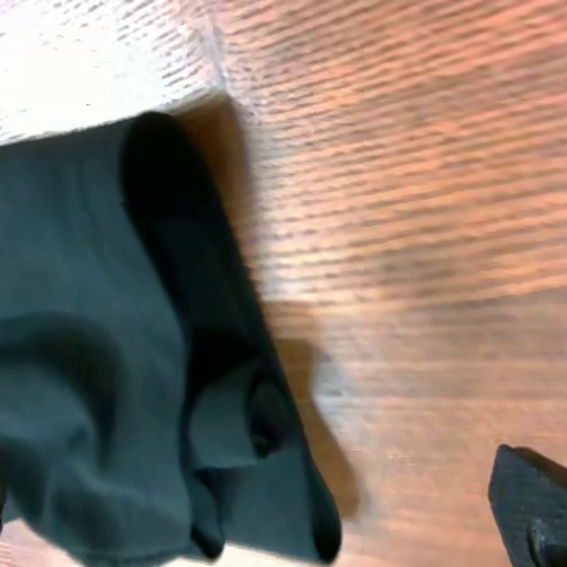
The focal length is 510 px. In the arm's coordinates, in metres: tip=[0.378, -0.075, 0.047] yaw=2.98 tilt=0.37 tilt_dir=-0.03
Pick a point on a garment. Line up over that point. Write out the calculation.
Garment: at (8, 307)
Spot straight below the gripper: (332, 322)
Gap right in the picture ≈ -0.116 m
Gap up in the picture ≈ -0.018 m (measured in the arm's xy plane; from this camera angle, the point appears above the landing spot)
Picture right, in the arm's axes = (cos(yaw), sin(yaw)) = (cos(2.98), sin(2.98)) = (-0.987, 0.161)
Picture up, in the arm's axes = (-sin(yaw), cos(yaw)) = (-0.161, -0.987)
Move = gap right × picture right + gap up × picture up = -0.116 × (-0.987, 0.161) + (-0.018) × (-0.161, -0.987) = (0.117, -0.001) m
New position = tip + move = (0.378, -0.075) + (0.117, -0.001) = (0.495, -0.076) m
Length of the move = √(0.117² + (-0.001)²) = 0.117 m
Lined up before the move (within 0.02 m)? 0.117 ≥ 0.02, so no
